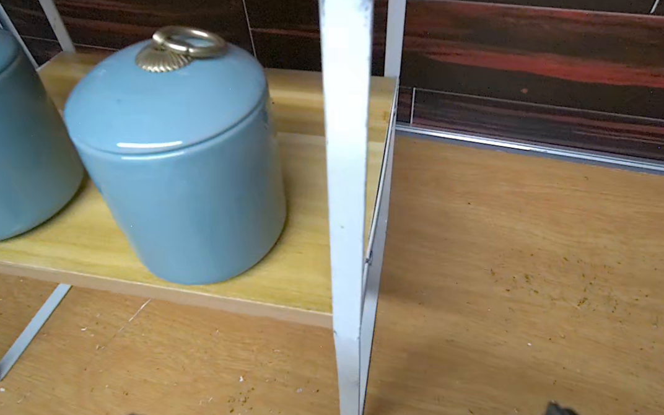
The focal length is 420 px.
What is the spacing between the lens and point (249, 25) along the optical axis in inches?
21.43

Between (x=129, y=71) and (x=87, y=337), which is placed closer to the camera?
(x=129, y=71)

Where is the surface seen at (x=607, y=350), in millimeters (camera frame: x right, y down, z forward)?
(222, 107, 334)

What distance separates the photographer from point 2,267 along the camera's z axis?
212 millimetres

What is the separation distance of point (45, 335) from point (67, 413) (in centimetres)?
7.8

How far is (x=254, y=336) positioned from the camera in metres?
0.356

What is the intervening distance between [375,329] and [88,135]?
271 mm

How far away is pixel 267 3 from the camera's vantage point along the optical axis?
51.5 cm

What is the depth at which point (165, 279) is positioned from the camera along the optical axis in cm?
18.8

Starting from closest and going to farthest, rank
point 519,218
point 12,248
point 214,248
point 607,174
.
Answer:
point 214,248 < point 12,248 < point 519,218 < point 607,174

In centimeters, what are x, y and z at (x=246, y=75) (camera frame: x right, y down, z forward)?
(-3.3, -4.7, 15.8)

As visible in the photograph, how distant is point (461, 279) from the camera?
15.18 inches

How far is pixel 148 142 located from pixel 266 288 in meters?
0.083

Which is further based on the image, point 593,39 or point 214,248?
point 593,39

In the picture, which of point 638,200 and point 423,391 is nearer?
point 423,391

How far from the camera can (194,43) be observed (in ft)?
0.508

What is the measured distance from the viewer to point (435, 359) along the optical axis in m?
0.334

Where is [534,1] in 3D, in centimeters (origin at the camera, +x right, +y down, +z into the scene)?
(21.1, -20.0, 42.6)

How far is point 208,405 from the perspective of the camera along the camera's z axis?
31.8 cm

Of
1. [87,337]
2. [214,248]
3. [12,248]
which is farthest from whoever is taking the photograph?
[87,337]

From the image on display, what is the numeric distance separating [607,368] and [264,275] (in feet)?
0.952

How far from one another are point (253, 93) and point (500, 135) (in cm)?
46.7
